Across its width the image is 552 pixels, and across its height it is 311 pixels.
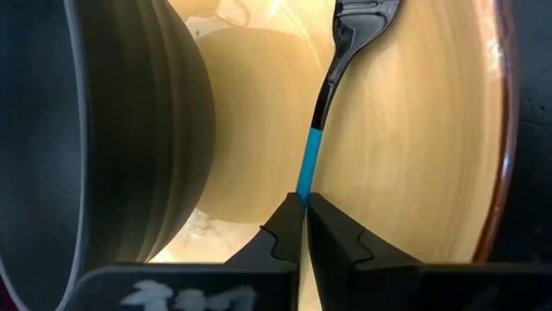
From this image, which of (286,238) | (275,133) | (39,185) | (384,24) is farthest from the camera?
(39,185)

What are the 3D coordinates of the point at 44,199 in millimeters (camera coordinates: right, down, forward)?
(-123, 23, 146)

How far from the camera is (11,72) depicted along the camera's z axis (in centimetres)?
13.8

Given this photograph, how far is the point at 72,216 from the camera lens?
0.142m

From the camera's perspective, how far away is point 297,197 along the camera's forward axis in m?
0.098

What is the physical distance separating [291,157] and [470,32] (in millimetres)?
69

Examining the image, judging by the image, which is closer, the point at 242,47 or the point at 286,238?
the point at 286,238

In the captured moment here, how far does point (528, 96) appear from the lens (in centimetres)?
7.4

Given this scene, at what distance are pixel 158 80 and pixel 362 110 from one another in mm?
69

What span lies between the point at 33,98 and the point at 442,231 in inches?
7.80

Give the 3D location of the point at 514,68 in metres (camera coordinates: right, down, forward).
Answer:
(0.063, -0.023, 0.073)

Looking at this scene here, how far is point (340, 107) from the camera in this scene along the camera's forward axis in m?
0.102

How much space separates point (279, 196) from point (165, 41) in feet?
0.236

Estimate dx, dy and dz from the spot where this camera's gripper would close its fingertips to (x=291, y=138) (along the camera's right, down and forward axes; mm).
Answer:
(-5, -26, 3)

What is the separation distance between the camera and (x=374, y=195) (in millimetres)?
98

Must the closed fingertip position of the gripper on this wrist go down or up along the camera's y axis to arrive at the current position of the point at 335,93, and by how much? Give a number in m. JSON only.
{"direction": "up", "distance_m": 0.042}

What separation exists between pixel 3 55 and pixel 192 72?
0.333ft

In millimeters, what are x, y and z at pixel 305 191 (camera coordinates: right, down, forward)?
(11, 13, 105)

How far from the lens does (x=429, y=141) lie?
0.088 m

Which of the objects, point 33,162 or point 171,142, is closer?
point 171,142

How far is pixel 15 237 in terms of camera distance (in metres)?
0.132

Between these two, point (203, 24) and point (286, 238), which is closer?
point (286, 238)

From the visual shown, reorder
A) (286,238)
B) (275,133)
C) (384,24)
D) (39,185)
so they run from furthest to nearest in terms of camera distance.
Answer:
(39,185) > (275,133) > (384,24) > (286,238)

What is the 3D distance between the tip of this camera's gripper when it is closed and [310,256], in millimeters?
20

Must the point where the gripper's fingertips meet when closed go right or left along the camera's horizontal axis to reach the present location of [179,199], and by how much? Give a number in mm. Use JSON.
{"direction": "left", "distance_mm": 48}

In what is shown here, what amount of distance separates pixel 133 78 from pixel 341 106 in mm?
69

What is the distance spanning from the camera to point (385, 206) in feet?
0.317
